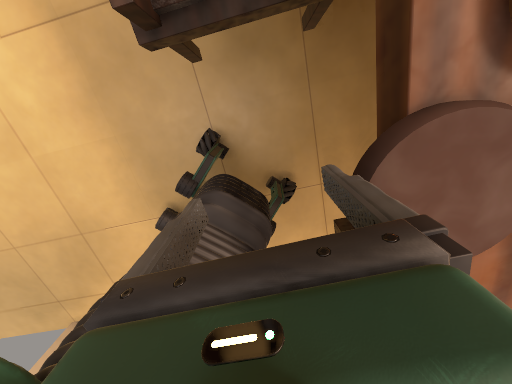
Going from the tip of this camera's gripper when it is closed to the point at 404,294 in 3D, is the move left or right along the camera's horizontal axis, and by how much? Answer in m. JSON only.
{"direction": "right", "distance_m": 0.028}

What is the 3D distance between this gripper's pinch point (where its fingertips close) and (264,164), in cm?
81.0

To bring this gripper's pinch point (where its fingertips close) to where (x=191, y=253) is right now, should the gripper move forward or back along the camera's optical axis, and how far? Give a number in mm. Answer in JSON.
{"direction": "back", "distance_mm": 39}

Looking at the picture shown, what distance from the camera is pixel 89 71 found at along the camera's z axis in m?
0.85

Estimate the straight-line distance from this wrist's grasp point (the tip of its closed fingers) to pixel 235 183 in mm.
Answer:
434

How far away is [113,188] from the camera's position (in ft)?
3.43

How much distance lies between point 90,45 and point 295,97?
851 mm

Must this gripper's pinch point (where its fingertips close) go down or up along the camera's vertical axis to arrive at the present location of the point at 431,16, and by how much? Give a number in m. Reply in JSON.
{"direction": "up", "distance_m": 0.129}

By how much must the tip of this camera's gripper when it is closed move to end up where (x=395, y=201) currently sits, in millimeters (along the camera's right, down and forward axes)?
(62, 2, -88)

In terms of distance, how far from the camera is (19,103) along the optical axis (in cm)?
89.8

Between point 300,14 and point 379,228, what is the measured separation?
3.213 feet

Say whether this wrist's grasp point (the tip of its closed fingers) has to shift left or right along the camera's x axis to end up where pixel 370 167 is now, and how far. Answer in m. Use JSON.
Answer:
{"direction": "right", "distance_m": 0.091}

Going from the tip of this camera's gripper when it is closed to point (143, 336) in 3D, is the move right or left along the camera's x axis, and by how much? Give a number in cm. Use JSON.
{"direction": "left", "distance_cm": 3.5}

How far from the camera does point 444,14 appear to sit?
147mm

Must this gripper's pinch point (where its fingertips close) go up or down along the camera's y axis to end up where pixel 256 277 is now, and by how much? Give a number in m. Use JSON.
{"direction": "down", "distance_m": 0.024}

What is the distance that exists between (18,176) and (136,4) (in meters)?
1.27

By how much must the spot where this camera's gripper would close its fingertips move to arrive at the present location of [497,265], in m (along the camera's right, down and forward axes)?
(0.268, 0.081, 0.045)

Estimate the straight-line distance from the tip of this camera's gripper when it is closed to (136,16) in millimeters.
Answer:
383

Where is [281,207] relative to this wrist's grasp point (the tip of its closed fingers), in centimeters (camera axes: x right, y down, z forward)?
(12.9, 7.9, 88.4)

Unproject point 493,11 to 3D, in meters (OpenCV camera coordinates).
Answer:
(0.170, -0.129, 0.146)
